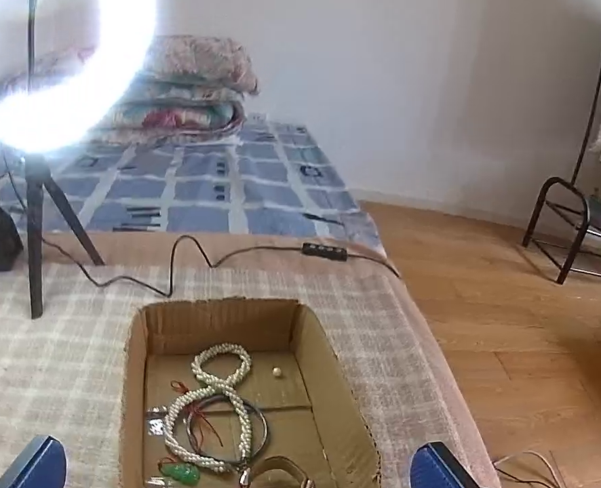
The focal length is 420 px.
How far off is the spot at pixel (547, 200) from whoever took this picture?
1.71 metres
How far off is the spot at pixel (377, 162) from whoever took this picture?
1.82 metres
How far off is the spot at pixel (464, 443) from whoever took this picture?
0.35 metres
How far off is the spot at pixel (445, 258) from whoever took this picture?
1.52 metres
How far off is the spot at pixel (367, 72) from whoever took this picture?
1.62 metres
